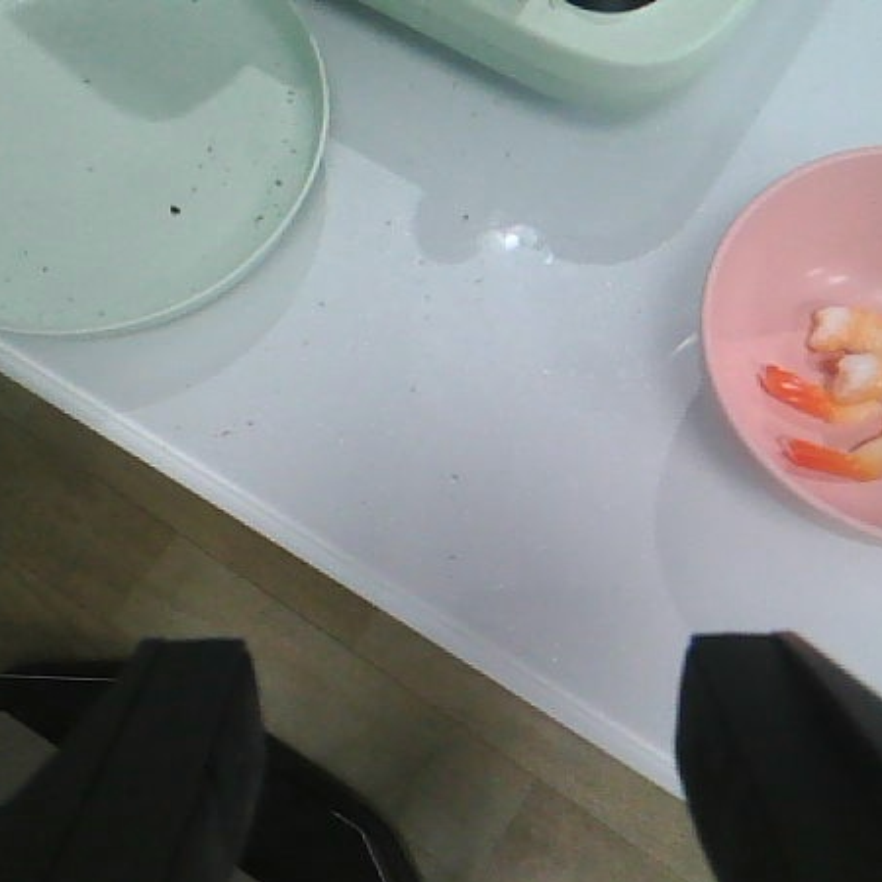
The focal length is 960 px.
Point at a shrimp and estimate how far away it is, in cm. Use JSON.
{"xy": [877, 381], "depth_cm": 32.9}
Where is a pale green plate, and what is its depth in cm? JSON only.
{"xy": [63, 165], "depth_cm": 38.3}
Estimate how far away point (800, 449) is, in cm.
33.3
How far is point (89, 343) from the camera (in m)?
0.364
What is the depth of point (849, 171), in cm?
32.0
